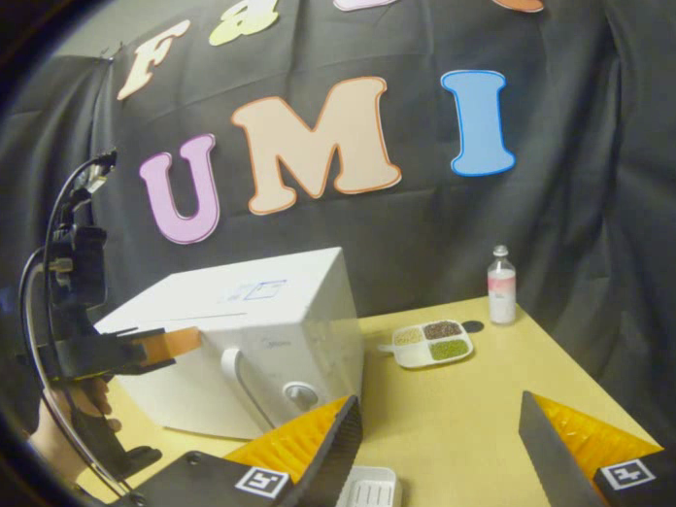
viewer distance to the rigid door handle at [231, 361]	31 cm
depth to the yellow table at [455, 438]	33 cm
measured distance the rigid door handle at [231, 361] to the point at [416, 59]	73 cm
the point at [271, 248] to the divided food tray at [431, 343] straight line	45 cm
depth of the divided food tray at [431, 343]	56 cm
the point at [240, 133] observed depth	67 cm
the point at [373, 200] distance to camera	69 cm
